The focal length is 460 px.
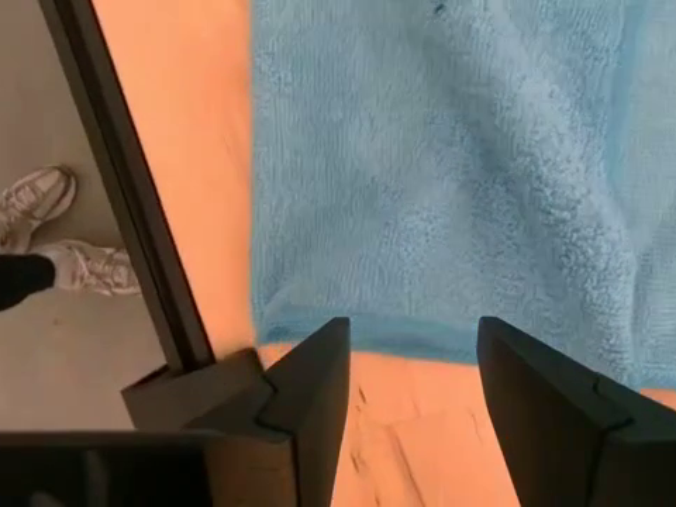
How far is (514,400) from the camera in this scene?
0.083 metres

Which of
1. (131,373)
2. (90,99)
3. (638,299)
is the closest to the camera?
(638,299)

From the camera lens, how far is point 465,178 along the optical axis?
154mm

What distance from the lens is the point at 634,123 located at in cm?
13.9

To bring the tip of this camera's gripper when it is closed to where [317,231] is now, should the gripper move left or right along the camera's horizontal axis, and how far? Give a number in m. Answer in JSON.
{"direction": "left", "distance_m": 0.027}

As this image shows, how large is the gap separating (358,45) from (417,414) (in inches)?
5.26

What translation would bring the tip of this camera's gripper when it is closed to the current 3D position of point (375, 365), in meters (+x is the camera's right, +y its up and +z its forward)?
(-0.006, -0.022, 0.060)

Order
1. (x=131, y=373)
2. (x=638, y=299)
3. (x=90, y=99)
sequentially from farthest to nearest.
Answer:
(x=131, y=373) → (x=90, y=99) → (x=638, y=299)

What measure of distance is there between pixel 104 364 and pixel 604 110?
117.4cm

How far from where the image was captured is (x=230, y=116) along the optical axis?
171mm

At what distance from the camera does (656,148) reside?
0.454ft

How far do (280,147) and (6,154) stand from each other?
3.895ft

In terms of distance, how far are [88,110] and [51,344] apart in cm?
112.2

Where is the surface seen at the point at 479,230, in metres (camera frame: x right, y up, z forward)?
(0.049, 0.008, 0.154)

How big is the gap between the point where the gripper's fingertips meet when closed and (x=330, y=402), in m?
0.036

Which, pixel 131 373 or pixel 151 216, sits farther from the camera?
pixel 131 373

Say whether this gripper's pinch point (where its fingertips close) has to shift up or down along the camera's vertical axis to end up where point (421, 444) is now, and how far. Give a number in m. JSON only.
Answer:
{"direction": "down", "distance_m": 0.052}

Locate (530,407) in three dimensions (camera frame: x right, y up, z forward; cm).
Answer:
(3.4, -2.7, 7.6)

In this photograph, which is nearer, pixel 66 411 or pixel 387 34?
pixel 387 34

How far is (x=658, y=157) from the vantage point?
0.454 feet

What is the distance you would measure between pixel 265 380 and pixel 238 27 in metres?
0.140

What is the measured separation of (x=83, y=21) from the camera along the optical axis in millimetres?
179

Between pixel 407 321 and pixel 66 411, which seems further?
pixel 66 411

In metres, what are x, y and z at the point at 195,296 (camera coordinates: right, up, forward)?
(-0.055, -0.017, 0.182)

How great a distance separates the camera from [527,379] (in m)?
0.077

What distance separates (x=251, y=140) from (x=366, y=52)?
5.2cm

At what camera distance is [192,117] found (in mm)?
174
